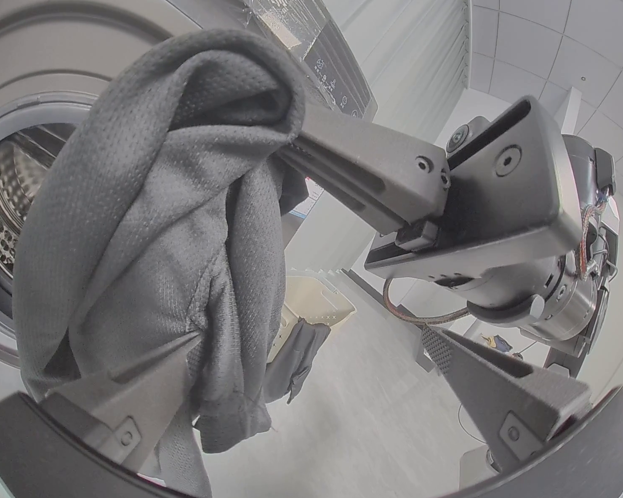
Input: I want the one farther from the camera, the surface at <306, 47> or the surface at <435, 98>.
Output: The surface at <435, 98>.
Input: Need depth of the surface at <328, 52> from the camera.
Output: About 19.4 centimetres.
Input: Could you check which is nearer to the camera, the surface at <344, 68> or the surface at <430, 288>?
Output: The surface at <344, 68>.
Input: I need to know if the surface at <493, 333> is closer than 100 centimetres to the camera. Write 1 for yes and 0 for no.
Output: 0
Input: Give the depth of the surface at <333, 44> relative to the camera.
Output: About 19.1 centimetres.
